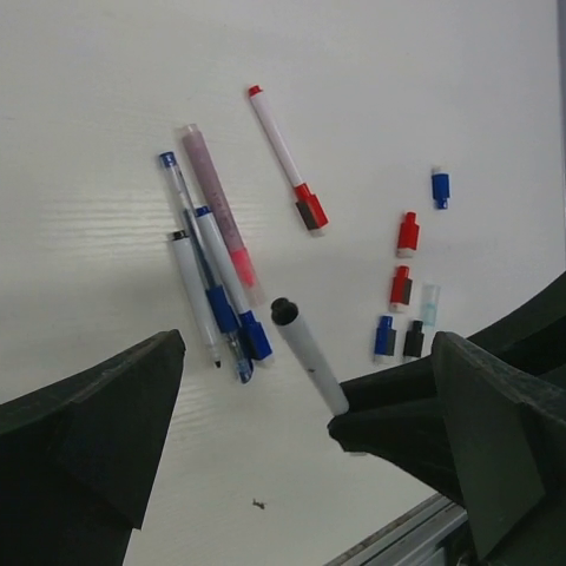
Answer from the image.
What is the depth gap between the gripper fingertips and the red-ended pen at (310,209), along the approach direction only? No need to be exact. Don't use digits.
seventeen centimetres

